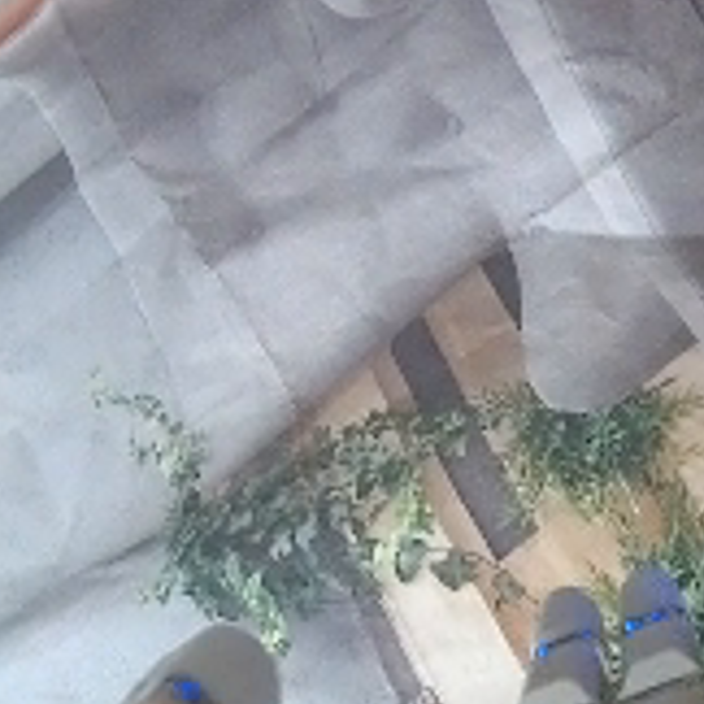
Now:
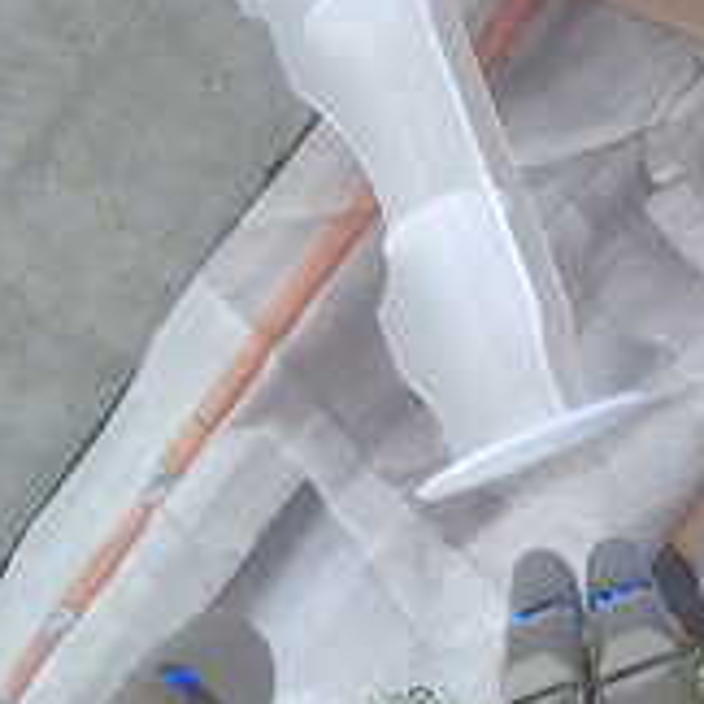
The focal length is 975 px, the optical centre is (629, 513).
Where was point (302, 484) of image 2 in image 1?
[57, 155]
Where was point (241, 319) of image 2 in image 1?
out of view
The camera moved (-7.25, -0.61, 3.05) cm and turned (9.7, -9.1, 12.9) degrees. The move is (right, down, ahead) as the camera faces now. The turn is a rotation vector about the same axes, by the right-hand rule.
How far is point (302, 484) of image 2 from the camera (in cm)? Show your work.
In image 1: (57, 155)
Lens distortion: small, but non-square pixels can throw off triangulation
Estimated depth: about 77.7 cm
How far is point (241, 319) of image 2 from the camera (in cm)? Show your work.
In image 1: out of view, so can't triangulate
Estimated depth: about 88.0 cm
